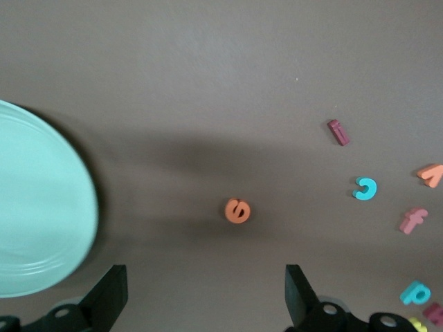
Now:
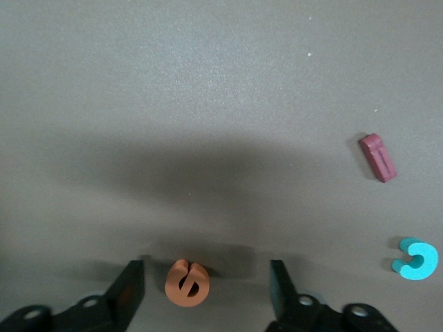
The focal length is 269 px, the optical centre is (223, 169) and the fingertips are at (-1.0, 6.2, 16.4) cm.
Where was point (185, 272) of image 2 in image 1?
[236, 203]
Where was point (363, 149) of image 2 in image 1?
[330, 128]
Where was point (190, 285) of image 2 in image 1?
[239, 210]
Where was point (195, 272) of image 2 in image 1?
[242, 203]
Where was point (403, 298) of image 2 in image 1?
[360, 212]
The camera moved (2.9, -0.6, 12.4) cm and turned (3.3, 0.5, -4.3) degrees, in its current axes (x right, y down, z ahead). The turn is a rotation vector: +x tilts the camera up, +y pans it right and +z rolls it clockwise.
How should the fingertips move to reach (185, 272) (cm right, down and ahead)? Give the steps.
Same point in image 1: (236, 203)
Lens distortion: small
Without the rotation = (236, 203) rotated by (-3.3, -0.5, 4.3) degrees = (231, 220)
Parallax in y = 220 − 272 = -52 px
Pixels from centre = 220 − 169 = 51 px
Depth = (focal length × move down − pixels from centre × move ahead) ÷ parallax = (269 × (-0.6) − 51 × 12.4) ÷ (-52) = (-161.4 − 632.4) ÷ (-52) = -793.8 ÷ (-52) = 15.3 cm
Right of the camera = (x − centre x) × depth ÷ focal length = (185 − 223) × 15.3 ÷ 269 = -2.2 cm
Down from the camera = (y − centre y) × depth ÷ focal length = (272 − 169) × 15.3 ÷ 269 = 5.9 cm
Offset = (right, down, depth) − fingertips = (-2.2, 5.9, 15.3) − (-1.0, 6.2, 16.4) = (-1.2, -0.3, -1.1) cm
Between the fingers? yes
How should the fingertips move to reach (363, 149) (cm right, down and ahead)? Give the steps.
Same point in image 1: (330, 128)
Lens distortion: small
Without the rotation = (330, 128) rotated by (-3.3, -0.5, 4.3) degrees = (329, 152)
Parallax in x = 329 − 363 = -34 px
Pixels from centre = 329 − 223 = 106 px
Depth = (focal length × move right − pixels from centre × move ahead) ÷ parallax = (269 × 2.9 − 106 × 12.4) ÷ (-34) = (780.1 − 1314.4) ÷ (-34) = -534.3 ÷ (-34) = 15.7 cm
Right of the camera = (x − centre x) × depth ÷ focal length = (363 − 223) × 15.7 ÷ 269 = 8.2 cm
Down from the camera = (y − centre y) × depth ÷ focal length = (149 − 169) × 15.7 ÷ 269 = -1.2 cm
Offset = (right, down, depth) − fingertips = (8.2, -1.2, 15.7) − (-1.0, 6.2, 16.4) = (9.2, -7.4, -0.7) cm
Between the fingers? no
